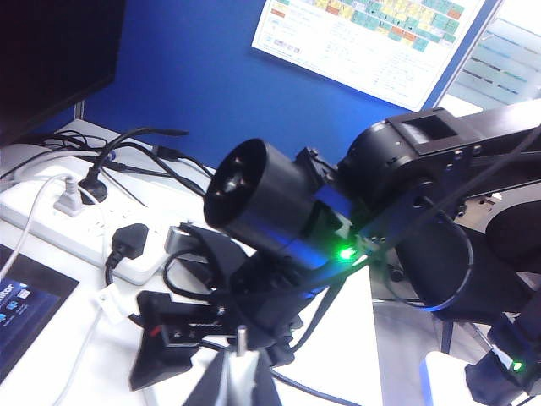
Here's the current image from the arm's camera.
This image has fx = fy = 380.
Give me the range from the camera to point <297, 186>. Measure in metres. 0.239
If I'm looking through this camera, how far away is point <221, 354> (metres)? 0.091
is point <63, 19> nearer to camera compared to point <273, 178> No.
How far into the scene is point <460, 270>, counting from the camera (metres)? 1.320
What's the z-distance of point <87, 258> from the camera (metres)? 0.415
